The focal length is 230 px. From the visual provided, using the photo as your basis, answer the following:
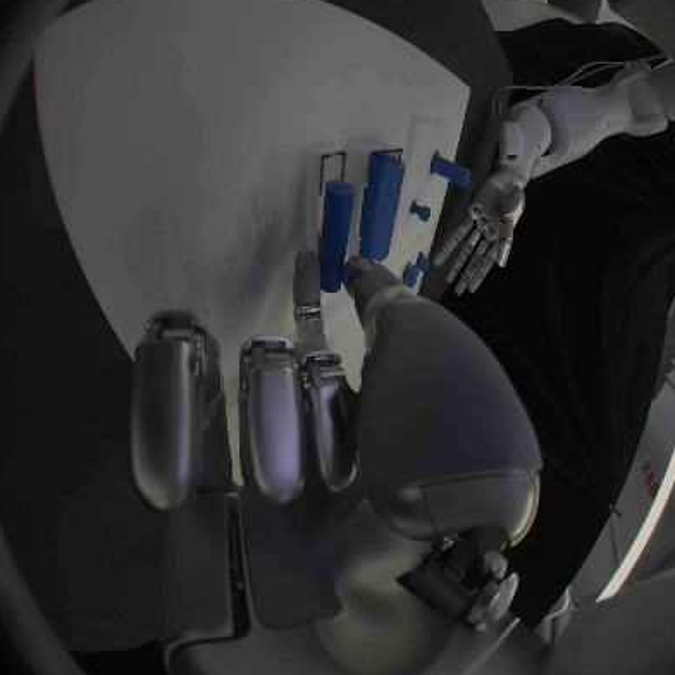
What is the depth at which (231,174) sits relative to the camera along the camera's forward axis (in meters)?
0.088

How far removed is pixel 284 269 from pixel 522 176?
0.420m

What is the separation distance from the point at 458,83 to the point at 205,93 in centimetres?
28.2

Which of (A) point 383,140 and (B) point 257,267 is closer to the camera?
(B) point 257,267

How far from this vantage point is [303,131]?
10.2cm

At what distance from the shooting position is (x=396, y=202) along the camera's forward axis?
14.5 cm

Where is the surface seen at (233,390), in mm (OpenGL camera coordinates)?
(-72, -29, -151)

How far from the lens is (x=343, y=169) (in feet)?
0.396

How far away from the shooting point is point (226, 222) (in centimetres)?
9.8

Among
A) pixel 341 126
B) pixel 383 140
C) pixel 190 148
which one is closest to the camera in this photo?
pixel 190 148

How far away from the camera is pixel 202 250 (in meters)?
0.095

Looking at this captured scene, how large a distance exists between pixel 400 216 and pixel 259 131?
16.5 centimetres

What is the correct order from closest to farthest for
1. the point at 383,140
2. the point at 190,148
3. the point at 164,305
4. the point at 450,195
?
the point at 190,148 < the point at 164,305 < the point at 383,140 < the point at 450,195

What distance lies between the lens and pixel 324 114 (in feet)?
0.341

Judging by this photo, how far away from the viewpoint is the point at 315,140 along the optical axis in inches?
4.31

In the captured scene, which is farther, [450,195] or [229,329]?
[450,195]

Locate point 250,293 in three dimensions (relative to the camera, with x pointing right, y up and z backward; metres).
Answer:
(-0.051, 0.020, -0.130)

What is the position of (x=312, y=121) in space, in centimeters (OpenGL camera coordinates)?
(-1.5, 9.2, -10.2)

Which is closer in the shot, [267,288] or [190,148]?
[190,148]

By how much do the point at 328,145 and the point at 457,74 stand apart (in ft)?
0.696

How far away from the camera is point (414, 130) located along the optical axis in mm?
165

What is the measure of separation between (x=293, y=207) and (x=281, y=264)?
0.029m

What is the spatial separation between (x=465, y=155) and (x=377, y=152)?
31.2 centimetres
